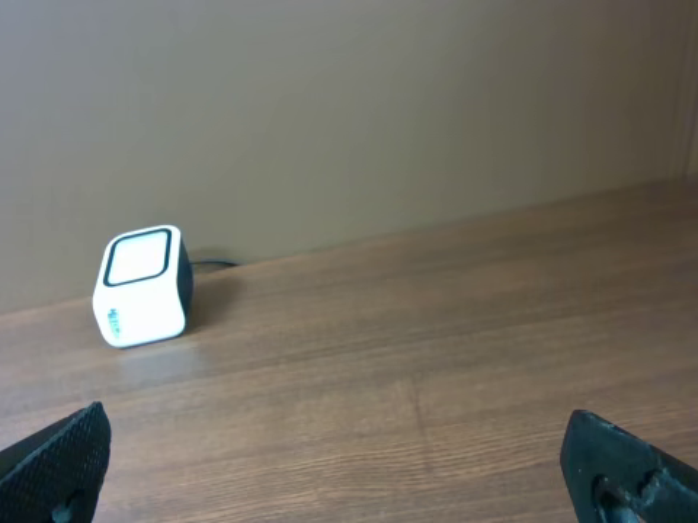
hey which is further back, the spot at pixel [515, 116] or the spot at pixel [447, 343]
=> spot at pixel [515, 116]
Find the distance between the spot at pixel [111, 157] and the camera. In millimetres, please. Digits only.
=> 556
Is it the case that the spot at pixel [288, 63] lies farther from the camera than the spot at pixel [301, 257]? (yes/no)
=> No.
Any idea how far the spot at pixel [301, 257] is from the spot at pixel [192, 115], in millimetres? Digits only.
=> 221
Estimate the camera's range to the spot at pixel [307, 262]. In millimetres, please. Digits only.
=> 609
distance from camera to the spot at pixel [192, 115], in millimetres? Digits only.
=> 547
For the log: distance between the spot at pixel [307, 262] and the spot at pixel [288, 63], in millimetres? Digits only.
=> 240
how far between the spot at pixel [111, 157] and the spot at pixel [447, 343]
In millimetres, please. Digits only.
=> 444
